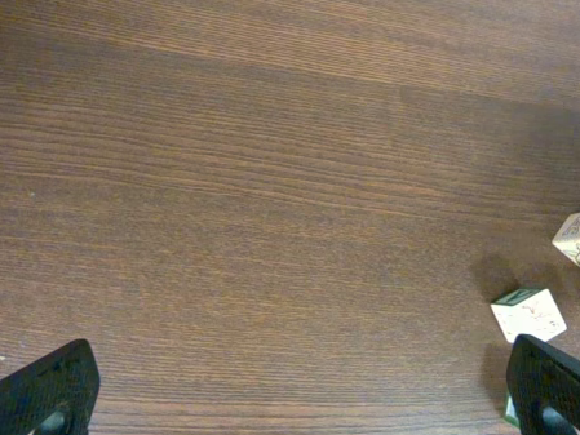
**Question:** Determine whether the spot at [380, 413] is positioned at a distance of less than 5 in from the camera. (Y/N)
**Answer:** N

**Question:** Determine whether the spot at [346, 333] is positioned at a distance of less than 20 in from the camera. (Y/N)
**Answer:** Y

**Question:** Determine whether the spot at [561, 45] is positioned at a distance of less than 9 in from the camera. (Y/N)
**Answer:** N

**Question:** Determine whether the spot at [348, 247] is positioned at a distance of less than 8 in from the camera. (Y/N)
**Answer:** N

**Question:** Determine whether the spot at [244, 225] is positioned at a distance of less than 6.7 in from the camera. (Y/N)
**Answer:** N

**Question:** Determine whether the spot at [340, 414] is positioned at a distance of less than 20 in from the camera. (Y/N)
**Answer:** Y

